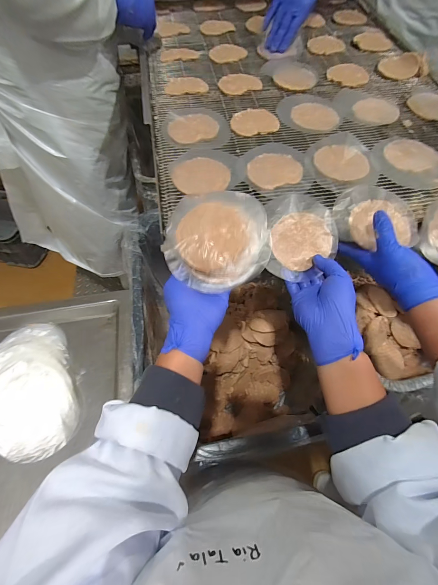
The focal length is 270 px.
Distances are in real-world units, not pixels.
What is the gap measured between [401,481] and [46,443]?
0.463 m

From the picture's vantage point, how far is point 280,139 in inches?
18.78

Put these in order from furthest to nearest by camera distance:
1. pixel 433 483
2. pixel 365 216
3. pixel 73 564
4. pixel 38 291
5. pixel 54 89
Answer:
1. pixel 38 291
2. pixel 54 89
3. pixel 365 216
4. pixel 433 483
5. pixel 73 564

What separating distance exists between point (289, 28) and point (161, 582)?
899 millimetres

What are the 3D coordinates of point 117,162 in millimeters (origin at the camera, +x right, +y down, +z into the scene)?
(-280, -358, 746)

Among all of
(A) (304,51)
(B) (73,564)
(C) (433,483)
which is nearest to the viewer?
(B) (73,564)

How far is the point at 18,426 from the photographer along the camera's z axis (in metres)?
0.413

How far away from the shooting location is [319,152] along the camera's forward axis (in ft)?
1.491

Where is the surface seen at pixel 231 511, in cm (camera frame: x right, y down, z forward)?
(1.2, 21.8, 27.0)

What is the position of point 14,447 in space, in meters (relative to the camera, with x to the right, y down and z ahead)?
(-0.305, 0.231, 0.403)

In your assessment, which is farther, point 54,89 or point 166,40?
point 166,40

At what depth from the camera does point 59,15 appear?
0.444 meters

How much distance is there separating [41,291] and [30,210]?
950 mm

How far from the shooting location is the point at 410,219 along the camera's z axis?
390mm

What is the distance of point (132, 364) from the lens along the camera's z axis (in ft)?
1.479

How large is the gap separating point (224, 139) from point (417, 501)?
1.750 feet

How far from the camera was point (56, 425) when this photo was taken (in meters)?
0.420

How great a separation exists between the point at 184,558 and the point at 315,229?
0.372 meters

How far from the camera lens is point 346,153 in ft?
1.471

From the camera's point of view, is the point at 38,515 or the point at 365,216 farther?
the point at 365,216

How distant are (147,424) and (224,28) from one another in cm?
90.4

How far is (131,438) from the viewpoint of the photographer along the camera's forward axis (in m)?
0.256

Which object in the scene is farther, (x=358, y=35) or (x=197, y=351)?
(x=358, y=35)
